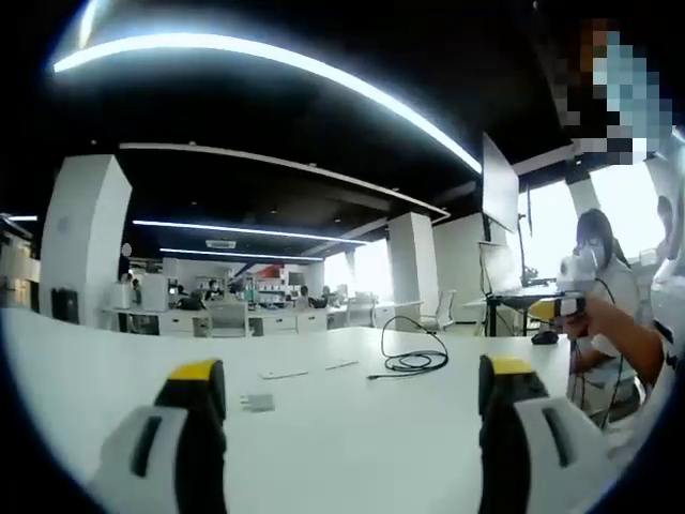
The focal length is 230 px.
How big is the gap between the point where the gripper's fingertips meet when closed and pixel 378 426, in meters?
0.269

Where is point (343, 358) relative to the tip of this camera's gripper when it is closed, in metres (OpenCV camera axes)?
(-0.010, 0.284, 0.567)

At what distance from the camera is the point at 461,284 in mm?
5189

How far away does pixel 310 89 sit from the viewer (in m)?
1.857

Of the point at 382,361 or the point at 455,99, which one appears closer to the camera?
the point at 382,361

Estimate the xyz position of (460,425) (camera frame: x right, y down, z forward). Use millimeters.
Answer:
(170, 252, 232)

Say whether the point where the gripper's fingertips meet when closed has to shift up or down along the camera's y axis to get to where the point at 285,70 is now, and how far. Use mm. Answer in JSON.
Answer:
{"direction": "up", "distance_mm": 1837}

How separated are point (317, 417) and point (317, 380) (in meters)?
0.182

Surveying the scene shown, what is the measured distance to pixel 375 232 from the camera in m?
6.326

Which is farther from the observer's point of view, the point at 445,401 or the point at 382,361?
the point at 382,361

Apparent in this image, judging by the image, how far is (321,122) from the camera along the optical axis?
2382 mm

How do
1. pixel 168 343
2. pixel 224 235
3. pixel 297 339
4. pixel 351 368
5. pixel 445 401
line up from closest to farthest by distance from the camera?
1. pixel 445 401
2. pixel 351 368
3. pixel 168 343
4. pixel 297 339
5. pixel 224 235

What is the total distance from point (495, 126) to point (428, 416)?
3.450m

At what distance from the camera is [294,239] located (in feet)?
19.979

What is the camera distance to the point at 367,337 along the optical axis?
1.018 metres

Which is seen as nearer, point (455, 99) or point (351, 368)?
point (351, 368)

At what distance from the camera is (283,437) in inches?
9.59

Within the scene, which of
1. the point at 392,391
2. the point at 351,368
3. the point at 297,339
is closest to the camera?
the point at 392,391

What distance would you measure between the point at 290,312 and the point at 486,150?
2755 millimetres

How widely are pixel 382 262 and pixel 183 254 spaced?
5900 mm

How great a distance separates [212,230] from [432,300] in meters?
5.583

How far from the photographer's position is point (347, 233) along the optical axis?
6317 mm

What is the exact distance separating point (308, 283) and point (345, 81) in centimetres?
594.7

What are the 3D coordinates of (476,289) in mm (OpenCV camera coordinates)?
(3154, 803, 4780)

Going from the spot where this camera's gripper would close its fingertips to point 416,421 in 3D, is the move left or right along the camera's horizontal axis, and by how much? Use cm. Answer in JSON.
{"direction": "right", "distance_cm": 11.5}

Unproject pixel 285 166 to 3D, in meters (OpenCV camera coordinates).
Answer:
(-0.929, -1.358, 3.130)

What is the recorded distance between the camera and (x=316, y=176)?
3495 mm
